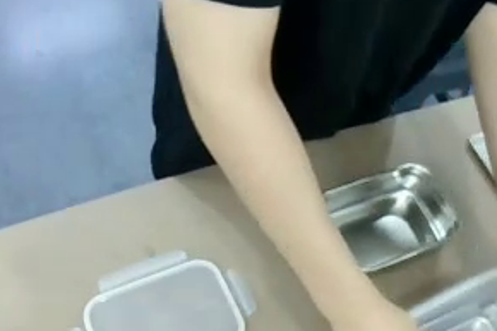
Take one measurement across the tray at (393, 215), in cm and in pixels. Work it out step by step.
True size ≈ 12.6 cm
Edges: (377, 175), (410, 258)
Size in pixels = √((410 − 377)² + (258 − 175)²) = 89 px
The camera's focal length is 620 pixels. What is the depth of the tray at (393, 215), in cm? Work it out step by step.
Distance = focal length × true size ÷ size in pixels = 620 × 12.6 ÷ 89 = 87.8 cm
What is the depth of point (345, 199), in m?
0.848
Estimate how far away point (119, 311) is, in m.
0.777
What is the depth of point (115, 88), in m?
2.092
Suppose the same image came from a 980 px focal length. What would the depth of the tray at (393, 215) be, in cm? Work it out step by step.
Distance = focal length × true size ÷ size in pixels = 980 × 12.6 ÷ 89 = 138.7 cm
